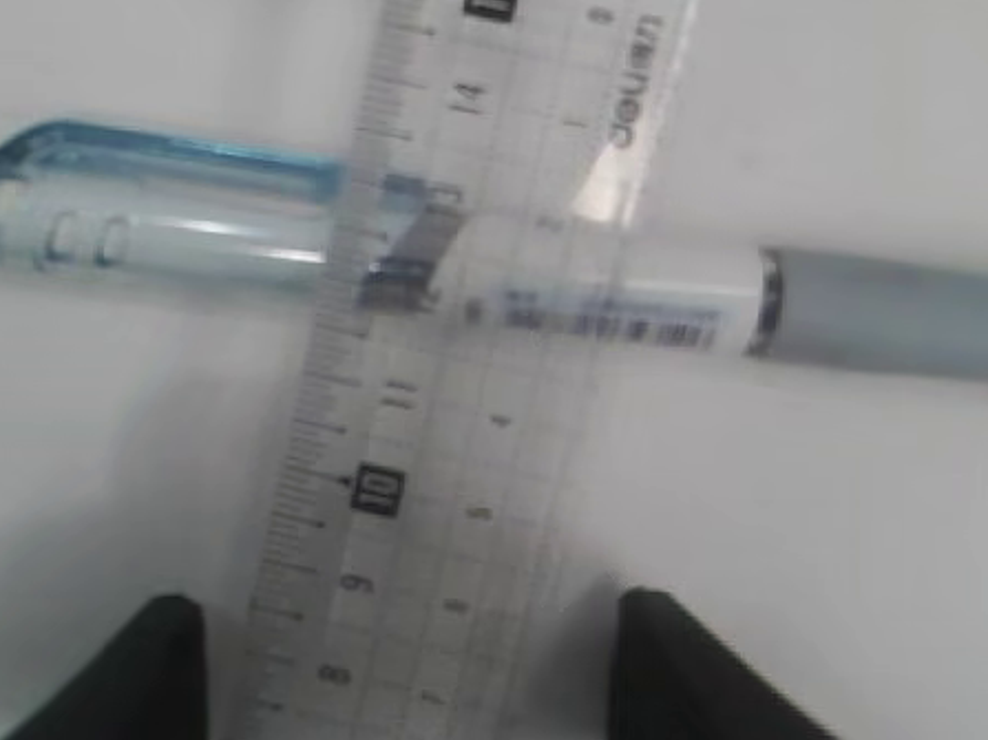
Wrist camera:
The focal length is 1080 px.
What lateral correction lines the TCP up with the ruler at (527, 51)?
Approximately 1.1 centimeters right.

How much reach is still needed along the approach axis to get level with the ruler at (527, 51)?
Roughly 1.0 centimeters.

